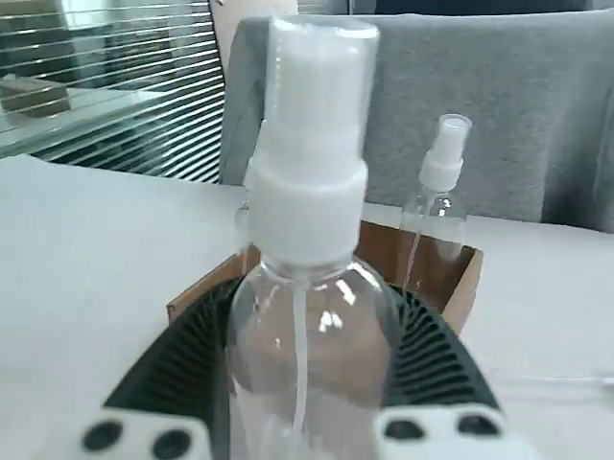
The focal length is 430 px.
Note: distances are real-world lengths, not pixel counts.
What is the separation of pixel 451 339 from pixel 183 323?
0.205ft

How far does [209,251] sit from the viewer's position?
477 millimetres

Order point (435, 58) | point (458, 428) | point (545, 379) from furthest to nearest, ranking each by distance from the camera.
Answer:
point (435, 58) > point (545, 379) > point (458, 428)

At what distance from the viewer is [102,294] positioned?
0.41 metres

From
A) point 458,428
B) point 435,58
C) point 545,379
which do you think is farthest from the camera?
point 435,58

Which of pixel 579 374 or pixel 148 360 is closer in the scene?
pixel 148 360

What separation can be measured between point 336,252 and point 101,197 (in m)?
0.57

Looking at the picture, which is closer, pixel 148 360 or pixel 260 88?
pixel 148 360

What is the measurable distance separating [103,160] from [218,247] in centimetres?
70.8

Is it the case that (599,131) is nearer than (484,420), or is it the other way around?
(484,420)

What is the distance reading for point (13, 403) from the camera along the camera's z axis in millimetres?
292

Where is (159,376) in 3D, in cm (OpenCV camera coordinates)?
(-3.1, 2.9, 8.7)

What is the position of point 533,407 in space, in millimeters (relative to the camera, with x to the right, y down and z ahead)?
(145, 118, 287)

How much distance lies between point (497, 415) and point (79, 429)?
7.1 cm

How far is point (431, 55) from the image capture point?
0.42 meters

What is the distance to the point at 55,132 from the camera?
0.92 meters

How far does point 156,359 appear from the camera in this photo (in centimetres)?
9.0

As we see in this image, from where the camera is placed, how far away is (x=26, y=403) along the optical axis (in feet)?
0.96

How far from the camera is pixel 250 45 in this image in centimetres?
52.1

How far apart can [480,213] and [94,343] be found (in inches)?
16.33

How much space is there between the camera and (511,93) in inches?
16.58

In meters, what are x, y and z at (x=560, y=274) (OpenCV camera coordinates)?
(0.233, 0.042, 0.411)

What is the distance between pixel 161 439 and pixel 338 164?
0.188ft
